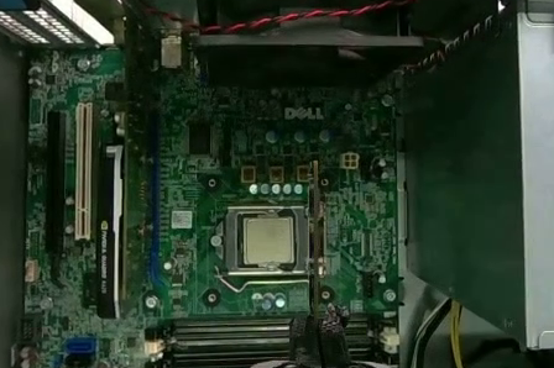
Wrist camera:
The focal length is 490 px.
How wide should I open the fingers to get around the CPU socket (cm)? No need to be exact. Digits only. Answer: 5
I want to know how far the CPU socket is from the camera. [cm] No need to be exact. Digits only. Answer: 32
